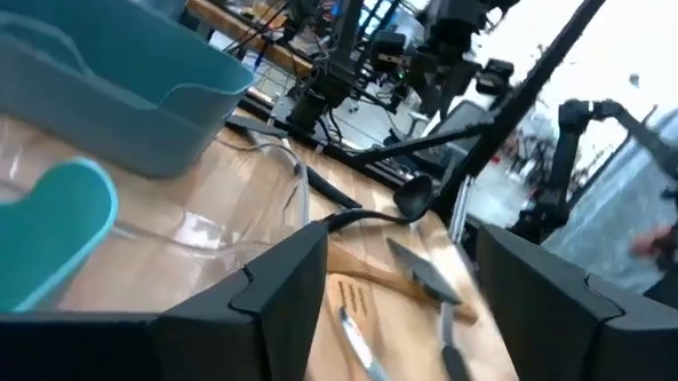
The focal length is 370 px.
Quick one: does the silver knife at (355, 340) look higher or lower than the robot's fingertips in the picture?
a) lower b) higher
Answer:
a) lower
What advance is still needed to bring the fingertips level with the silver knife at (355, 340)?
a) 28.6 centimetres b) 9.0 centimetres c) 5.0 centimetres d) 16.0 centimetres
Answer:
d) 16.0 centimetres
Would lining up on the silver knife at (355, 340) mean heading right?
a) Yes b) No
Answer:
b) No
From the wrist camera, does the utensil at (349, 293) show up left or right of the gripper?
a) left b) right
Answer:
a) left
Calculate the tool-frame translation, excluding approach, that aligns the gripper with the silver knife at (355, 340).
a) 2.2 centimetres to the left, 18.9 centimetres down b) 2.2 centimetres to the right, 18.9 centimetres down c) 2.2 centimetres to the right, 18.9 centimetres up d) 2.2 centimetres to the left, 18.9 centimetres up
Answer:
a) 2.2 centimetres to the left, 18.9 centimetres down
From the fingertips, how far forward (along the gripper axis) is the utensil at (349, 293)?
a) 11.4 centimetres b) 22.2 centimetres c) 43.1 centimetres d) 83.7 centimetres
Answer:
b) 22.2 centimetres
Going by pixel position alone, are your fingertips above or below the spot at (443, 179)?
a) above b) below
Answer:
b) below
